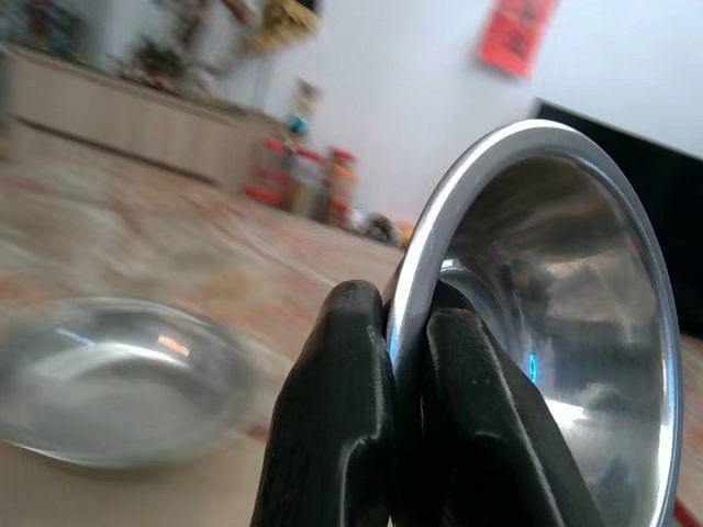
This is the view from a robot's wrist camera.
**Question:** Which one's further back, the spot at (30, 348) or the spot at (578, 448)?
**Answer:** the spot at (30, 348)

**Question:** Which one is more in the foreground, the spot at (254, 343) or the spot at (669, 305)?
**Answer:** the spot at (669, 305)

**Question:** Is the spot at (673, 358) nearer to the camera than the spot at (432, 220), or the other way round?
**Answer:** the spot at (432, 220)

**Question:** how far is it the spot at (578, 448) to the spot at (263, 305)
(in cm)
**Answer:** 44.8 centimetres

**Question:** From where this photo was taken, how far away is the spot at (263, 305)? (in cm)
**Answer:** 55.6 centimetres

